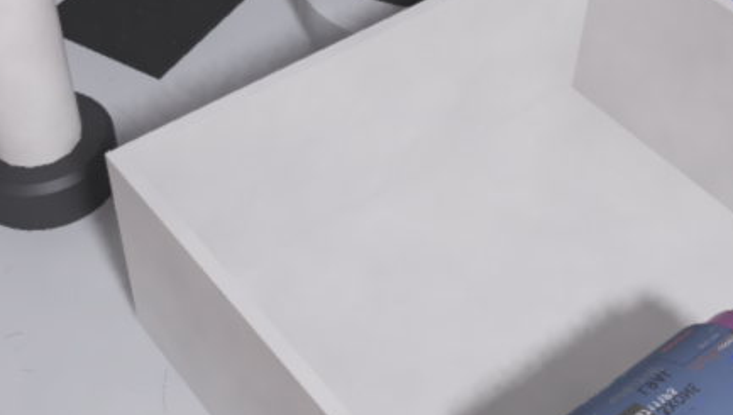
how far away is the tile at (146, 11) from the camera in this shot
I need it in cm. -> 75
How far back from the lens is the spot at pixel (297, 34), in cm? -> 74
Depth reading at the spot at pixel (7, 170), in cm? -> 61
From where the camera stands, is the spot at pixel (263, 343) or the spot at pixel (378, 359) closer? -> spot at pixel (263, 343)
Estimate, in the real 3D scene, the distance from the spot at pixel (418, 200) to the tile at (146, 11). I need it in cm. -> 23
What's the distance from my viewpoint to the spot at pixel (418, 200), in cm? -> 65
